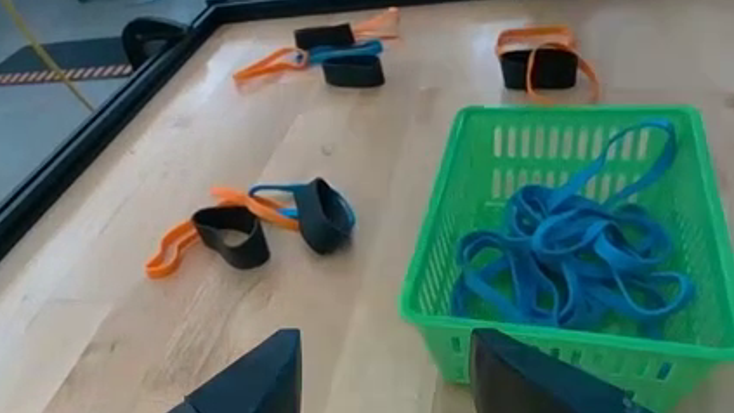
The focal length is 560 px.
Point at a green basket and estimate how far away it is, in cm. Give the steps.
Location: (589, 340)
Endpoints: (413, 259), (733, 259)
Span in pixels = 733 - 413 = 320 px
Actual span: about 11.2 cm
Depth = focal length * actual span / span in pixels = 560 * 11.2 / 320 = 19.6 cm
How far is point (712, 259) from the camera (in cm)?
20.1
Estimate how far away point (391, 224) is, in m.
0.330
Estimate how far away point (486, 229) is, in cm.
27.5
